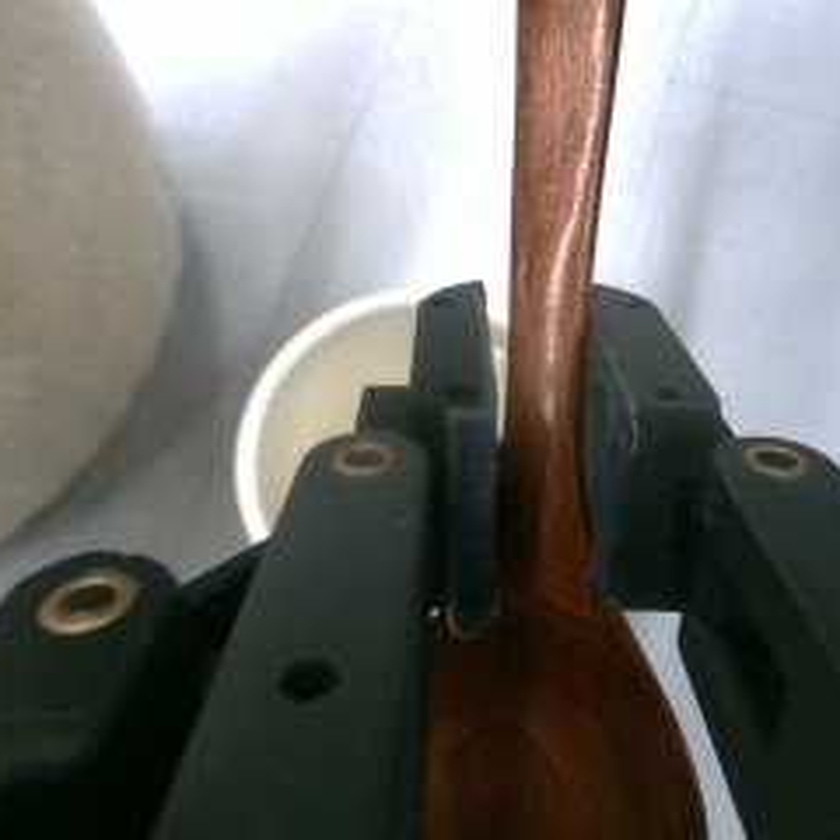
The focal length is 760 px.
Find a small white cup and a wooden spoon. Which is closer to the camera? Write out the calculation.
Small white cup: pixel (348, 355), depth ≈ 14.6 cm
Wooden spoon: pixel (561, 761), depth ≈ 9.7 cm
Compare the depths: 9.7 < 14.6
Answer: wooden spoon
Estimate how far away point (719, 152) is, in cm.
23.5
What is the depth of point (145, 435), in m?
0.208
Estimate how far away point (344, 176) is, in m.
0.233
